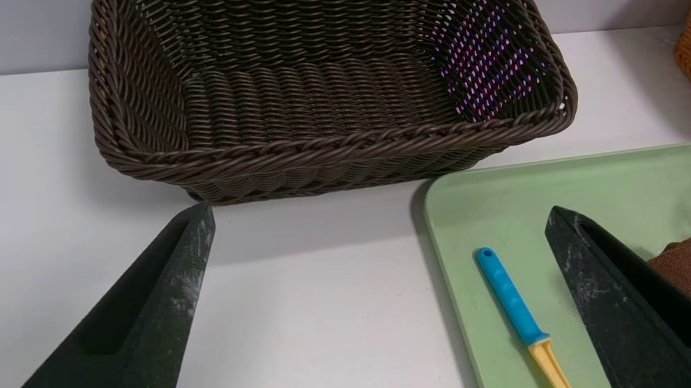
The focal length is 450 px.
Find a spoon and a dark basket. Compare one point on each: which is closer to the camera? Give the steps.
Spoon: at (529, 326), depth ≈ 30.5 cm
Dark basket: at (316, 96), depth ≈ 39.5 cm
Comparison: 30.5 < 39.5
Closer to the camera: spoon
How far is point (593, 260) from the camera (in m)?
0.10
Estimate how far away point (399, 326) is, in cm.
31.3
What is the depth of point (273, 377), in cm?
29.0
